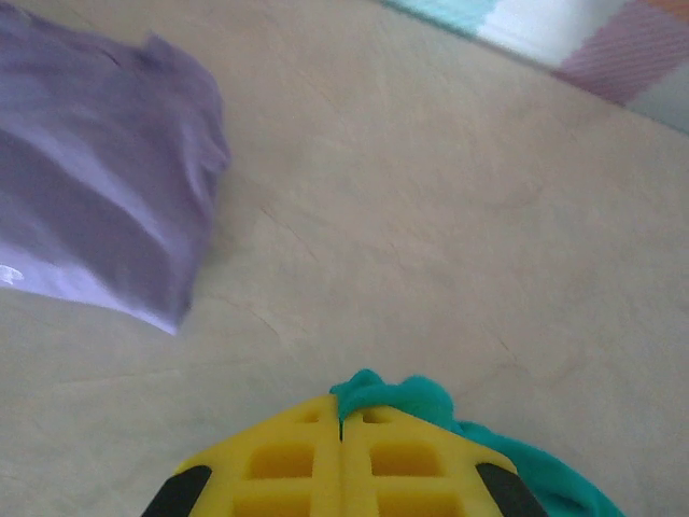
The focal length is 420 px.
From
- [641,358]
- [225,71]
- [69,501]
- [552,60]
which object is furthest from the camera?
[552,60]

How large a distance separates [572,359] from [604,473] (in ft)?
0.263

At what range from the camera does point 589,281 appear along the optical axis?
13.21 inches

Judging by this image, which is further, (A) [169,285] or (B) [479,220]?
(B) [479,220]

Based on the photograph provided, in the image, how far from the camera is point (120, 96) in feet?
0.734

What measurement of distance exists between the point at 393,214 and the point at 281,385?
13.9 cm

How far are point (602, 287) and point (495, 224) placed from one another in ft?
0.343

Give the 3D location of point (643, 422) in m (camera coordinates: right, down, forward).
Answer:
(0.230, 0.123, 0.315)

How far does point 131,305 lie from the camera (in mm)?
209

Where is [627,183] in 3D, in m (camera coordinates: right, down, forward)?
(0.259, -0.068, 0.375)

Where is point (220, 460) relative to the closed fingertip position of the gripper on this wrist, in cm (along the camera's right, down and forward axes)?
(-1.9, -0.4, -2.8)

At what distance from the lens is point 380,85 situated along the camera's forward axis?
0.330 m

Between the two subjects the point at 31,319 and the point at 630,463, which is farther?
the point at 630,463

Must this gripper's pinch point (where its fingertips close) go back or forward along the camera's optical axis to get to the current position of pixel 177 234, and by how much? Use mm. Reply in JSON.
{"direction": "forward", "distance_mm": 128}

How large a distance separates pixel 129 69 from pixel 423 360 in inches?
9.82

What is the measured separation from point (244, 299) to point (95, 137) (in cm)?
11.9

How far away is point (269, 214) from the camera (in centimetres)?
27.9

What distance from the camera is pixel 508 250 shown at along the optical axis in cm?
32.2

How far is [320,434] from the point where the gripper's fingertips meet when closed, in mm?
21

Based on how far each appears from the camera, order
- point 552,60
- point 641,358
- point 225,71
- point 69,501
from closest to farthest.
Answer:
point 69,501 < point 225,71 < point 641,358 < point 552,60

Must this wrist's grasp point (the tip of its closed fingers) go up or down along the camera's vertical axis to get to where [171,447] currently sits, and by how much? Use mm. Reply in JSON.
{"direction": "down", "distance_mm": 68}

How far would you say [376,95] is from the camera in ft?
1.070

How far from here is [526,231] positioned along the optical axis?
13.05 inches

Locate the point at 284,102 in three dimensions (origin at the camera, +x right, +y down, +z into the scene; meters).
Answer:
(-0.039, -0.113, 0.303)

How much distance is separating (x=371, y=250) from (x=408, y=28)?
0.658 feet

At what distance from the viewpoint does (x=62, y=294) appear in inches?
8.28

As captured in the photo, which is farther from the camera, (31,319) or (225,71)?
(225,71)
